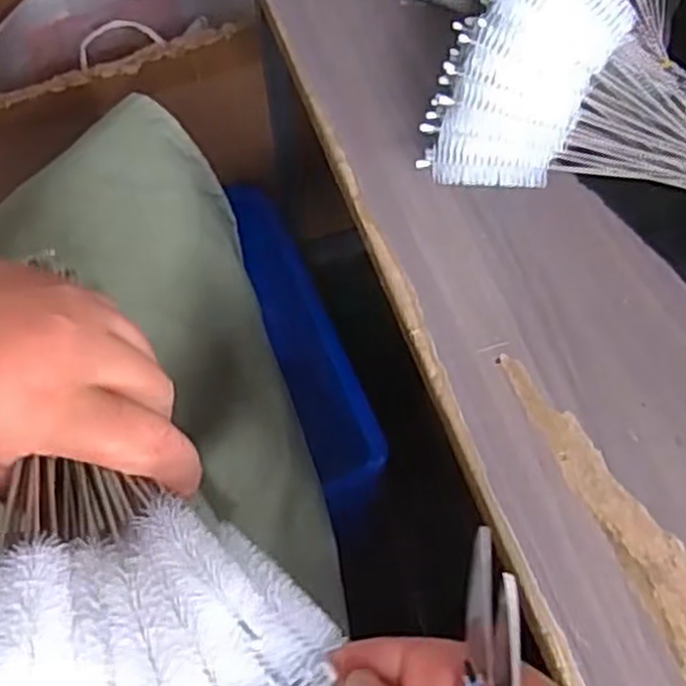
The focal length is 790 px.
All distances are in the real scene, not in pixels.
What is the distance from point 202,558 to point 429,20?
37.1 centimetres

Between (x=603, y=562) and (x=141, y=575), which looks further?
(x=603, y=562)

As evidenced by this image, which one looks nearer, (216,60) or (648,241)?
(648,241)

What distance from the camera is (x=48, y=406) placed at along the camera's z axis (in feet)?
0.854

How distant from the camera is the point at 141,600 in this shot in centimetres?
22.8

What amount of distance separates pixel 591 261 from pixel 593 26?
10.8 centimetres

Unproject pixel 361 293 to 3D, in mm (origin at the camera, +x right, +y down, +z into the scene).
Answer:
(27, -70, 1118)

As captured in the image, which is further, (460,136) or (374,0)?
(374,0)

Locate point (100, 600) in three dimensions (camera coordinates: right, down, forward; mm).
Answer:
(-68, 73, 231)

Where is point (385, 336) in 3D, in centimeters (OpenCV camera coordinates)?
(5.9, -0.9, 107.1)

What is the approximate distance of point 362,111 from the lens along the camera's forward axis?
0.433 meters

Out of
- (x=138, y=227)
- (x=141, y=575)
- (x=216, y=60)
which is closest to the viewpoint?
(x=141, y=575)

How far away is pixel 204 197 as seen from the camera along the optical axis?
47.6 cm

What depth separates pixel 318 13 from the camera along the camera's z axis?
0.485m

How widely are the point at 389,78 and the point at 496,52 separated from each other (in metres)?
0.134

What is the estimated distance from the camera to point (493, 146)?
35.3cm

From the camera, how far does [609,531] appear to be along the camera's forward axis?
12.10 inches

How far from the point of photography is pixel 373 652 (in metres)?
0.223

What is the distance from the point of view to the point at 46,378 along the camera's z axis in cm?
26.2

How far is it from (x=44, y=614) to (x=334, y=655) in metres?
0.080

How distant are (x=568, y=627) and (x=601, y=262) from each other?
17.4cm

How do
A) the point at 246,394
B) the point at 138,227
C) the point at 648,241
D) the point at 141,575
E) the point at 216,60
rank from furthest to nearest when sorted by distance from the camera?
the point at 216,60
the point at 246,394
the point at 138,227
the point at 648,241
the point at 141,575

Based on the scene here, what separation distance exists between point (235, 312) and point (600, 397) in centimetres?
22.8
